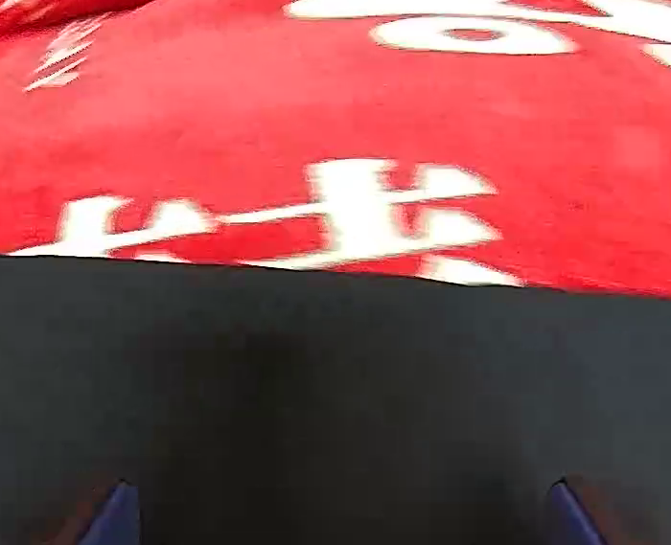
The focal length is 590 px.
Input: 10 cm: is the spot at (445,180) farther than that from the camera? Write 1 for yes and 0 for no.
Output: 1
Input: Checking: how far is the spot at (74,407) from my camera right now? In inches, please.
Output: Roughly 6.2 in from the viewpoint.
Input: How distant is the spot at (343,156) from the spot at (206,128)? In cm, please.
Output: Approximately 7.0 cm.
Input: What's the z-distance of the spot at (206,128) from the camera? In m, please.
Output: About 0.274 m.
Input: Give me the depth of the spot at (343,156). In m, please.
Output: Close to 0.255 m.
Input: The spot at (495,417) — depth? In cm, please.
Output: Roughly 15.6 cm.
